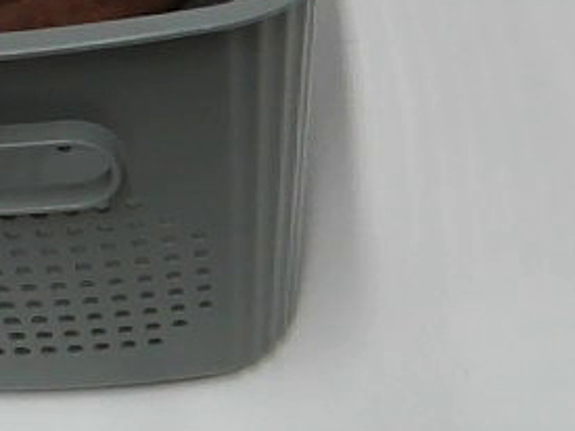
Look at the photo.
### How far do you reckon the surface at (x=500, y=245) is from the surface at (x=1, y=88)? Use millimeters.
264

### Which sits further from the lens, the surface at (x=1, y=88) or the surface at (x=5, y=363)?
surface at (x=5, y=363)

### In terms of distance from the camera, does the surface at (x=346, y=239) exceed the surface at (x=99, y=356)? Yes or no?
Yes

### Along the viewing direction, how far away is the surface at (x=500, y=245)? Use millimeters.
472

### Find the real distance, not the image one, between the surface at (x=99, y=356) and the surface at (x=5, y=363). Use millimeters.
38

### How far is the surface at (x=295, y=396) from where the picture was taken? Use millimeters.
421

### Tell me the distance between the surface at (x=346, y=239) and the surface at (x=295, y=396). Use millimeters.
87

